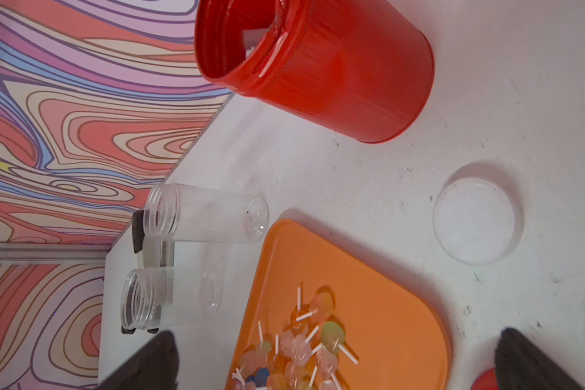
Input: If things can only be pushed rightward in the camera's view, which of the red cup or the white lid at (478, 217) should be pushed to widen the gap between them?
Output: the white lid
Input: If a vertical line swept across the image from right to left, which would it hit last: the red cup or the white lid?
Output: the red cup
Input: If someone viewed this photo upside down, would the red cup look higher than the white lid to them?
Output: no
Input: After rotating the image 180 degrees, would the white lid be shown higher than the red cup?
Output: yes
